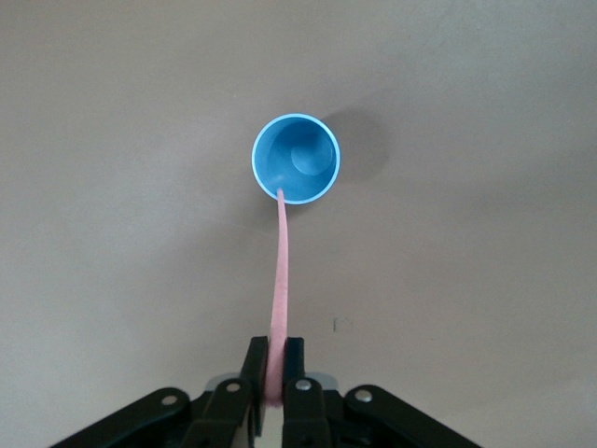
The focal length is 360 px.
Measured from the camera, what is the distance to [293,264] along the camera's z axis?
1.503 feet

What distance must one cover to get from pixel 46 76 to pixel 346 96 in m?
0.381

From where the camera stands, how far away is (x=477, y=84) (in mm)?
372

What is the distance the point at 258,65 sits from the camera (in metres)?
0.407

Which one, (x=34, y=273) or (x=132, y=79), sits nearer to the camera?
(x=132, y=79)

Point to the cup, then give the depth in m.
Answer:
(298, 159), 0.411 m

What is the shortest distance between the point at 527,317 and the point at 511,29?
31.6 centimetres

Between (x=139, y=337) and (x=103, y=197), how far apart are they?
8.25 inches

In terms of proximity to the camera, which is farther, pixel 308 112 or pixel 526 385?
pixel 526 385

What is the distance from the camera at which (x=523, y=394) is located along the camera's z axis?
44.7 centimetres

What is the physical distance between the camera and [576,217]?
385mm

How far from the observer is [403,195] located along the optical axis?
414 mm

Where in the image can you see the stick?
[280, 279]

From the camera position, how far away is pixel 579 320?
1.350 ft

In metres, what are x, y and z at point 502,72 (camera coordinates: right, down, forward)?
(0.206, -0.156, 0.365)

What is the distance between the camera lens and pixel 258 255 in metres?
0.462

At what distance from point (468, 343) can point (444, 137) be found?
9.91 inches

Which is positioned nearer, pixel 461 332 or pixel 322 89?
pixel 322 89

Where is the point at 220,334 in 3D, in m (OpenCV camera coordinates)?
(-0.111, 0.152, 0.501)
